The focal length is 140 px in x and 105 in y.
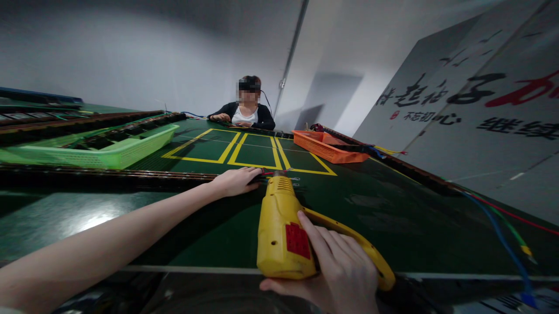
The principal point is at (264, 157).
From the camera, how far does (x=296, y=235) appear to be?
17.2 cm

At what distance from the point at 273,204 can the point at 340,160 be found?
1.723 feet

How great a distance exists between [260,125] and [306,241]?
1108 millimetres

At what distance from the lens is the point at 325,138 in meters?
0.945

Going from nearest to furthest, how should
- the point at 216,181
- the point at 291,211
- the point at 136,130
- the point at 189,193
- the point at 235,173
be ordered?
1. the point at 291,211
2. the point at 189,193
3. the point at 216,181
4. the point at 235,173
5. the point at 136,130

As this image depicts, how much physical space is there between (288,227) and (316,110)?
121.24 inches

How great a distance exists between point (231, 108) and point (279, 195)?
1.290m

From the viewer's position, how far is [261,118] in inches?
51.25

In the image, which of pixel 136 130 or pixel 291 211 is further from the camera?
pixel 136 130

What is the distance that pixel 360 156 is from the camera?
0.653 metres

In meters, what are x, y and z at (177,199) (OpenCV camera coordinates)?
(-0.134, 0.087, 0.217)

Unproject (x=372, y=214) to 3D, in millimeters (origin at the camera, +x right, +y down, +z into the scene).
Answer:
(262, 184, 340)

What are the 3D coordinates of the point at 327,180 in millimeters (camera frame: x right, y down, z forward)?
(213, 103, 471)

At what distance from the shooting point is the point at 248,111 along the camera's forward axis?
1293 mm

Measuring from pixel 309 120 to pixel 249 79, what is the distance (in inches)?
77.65

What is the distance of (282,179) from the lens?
30.0 centimetres

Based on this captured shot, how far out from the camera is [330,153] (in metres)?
0.616

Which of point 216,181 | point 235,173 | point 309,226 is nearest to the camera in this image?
point 309,226

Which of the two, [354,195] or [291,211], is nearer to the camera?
[291,211]

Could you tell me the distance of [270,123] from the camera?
1222mm

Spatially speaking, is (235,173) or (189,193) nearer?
(189,193)

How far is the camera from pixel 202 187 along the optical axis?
0.259 metres

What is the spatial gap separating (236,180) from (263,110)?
1172 millimetres
